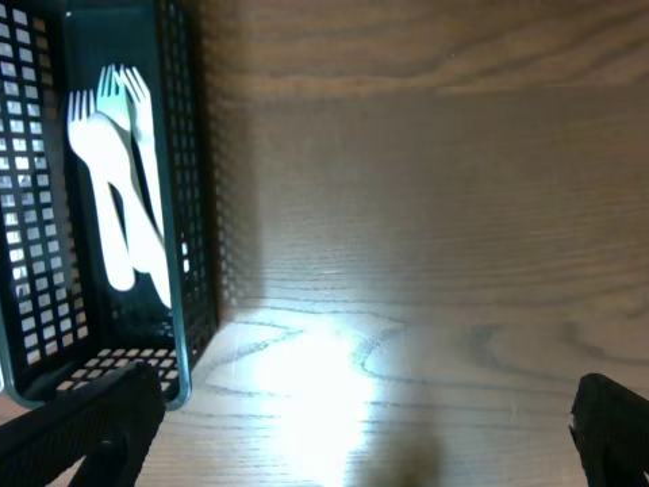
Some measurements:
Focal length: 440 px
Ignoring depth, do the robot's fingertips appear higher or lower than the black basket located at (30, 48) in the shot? lower
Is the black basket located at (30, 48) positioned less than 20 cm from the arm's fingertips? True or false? false
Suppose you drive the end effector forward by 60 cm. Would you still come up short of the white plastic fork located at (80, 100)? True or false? false
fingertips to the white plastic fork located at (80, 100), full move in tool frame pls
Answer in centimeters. 21.7 cm left, then 3.1 cm up, then 27.2 cm forward
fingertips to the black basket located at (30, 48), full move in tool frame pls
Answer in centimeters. 23.3 cm left, then 6.8 cm up, then 25.7 cm forward
